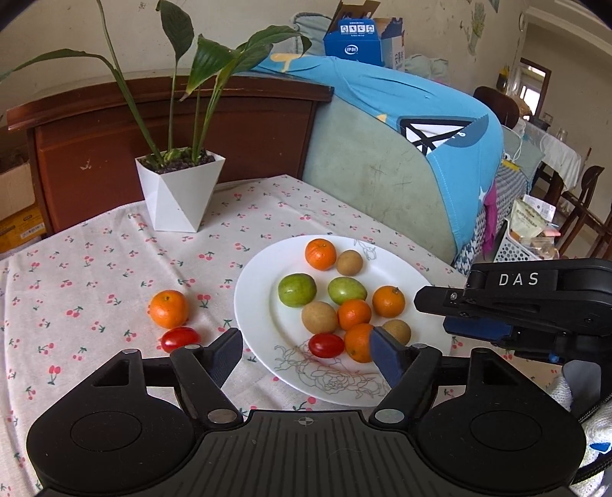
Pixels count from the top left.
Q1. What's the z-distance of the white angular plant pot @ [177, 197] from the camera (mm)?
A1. Roughly 279 mm

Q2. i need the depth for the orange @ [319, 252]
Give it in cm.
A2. Roughly 28.2 cm

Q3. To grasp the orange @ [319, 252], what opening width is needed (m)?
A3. Roughly 0.032 m

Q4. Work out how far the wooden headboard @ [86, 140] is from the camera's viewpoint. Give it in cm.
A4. Roughly 23.2 cm

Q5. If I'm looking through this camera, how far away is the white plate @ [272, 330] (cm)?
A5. Roughly 22.2 cm

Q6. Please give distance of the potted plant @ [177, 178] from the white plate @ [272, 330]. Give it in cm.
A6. Roughly 18.2 cm

